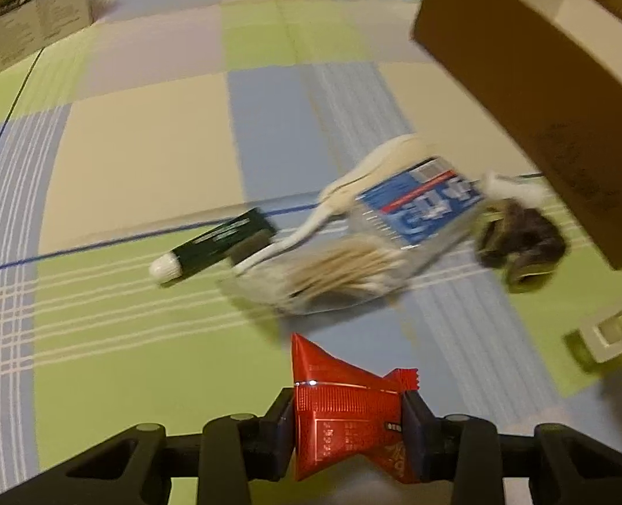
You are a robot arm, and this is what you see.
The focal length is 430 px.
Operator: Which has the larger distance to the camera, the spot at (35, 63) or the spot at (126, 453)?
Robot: The spot at (35, 63) is further.
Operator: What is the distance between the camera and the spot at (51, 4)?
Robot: 36.7 cm or so.
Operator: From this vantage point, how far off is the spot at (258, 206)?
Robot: 28.3 cm or so.
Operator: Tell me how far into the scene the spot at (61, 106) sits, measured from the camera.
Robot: I'd say 33.6 cm.
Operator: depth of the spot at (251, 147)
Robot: Somewhere near 31.6 cm.
